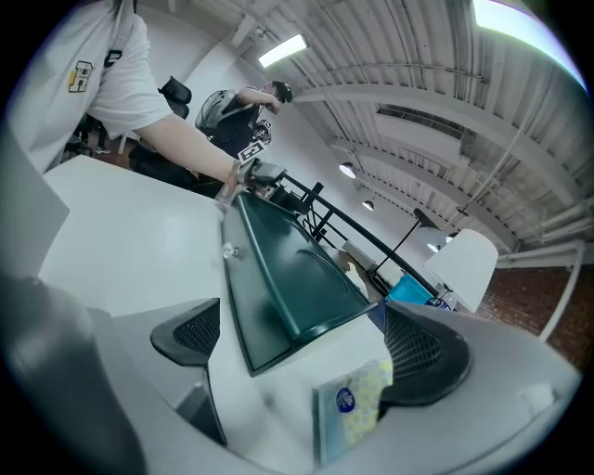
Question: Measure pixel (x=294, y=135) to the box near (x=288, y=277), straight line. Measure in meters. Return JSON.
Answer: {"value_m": 3.945}

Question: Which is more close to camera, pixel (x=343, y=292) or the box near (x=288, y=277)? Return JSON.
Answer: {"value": "box near (x=288, y=277)"}

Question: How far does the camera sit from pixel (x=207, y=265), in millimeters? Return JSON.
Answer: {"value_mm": 159}

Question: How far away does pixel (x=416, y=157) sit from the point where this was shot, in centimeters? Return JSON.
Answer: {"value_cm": 217.9}

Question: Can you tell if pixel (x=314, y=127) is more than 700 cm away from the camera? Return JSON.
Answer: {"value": false}

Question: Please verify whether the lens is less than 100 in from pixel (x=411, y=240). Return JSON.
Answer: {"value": false}

